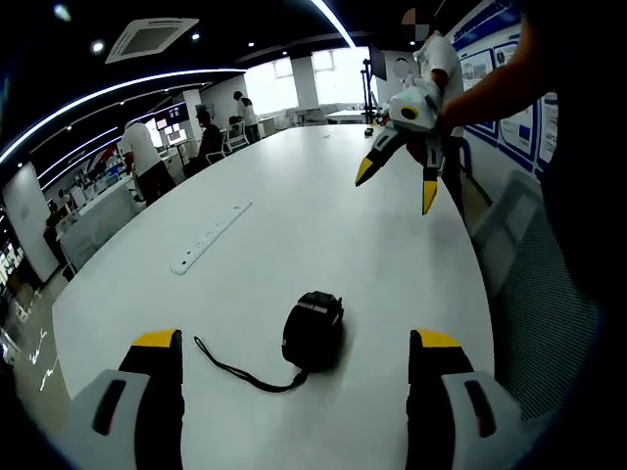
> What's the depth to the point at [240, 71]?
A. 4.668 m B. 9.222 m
A. 4.668 m
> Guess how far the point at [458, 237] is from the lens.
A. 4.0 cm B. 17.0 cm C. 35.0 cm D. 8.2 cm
C. 35.0 cm
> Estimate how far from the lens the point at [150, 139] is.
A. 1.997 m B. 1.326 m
A. 1.997 m
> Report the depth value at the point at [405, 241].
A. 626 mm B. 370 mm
B. 370 mm
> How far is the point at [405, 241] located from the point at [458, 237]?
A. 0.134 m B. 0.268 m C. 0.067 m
A. 0.134 m
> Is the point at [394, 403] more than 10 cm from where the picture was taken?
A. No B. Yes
B. Yes
